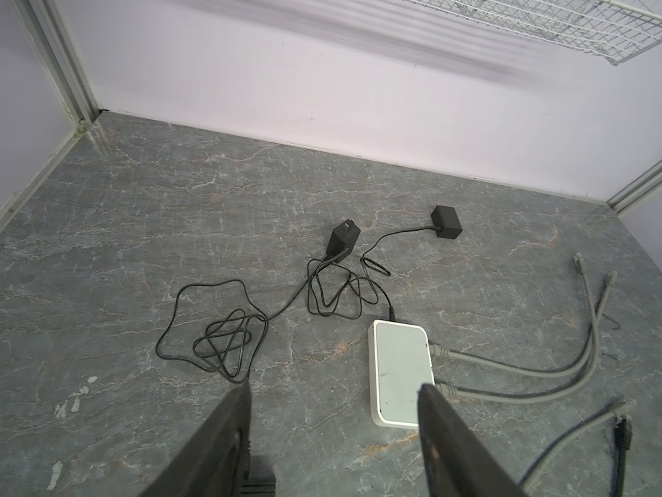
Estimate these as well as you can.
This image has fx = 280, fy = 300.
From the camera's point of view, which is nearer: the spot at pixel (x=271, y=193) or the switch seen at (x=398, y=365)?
The switch seen at (x=398, y=365).
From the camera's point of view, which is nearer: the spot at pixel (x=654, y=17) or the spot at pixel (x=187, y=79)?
The spot at pixel (x=654, y=17).
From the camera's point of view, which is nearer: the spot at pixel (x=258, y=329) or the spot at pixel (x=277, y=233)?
The spot at pixel (x=258, y=329).
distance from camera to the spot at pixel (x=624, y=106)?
21.3 inches.
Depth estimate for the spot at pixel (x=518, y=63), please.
19.0 inches.
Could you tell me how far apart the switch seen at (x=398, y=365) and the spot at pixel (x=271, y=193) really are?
12.1 inches.
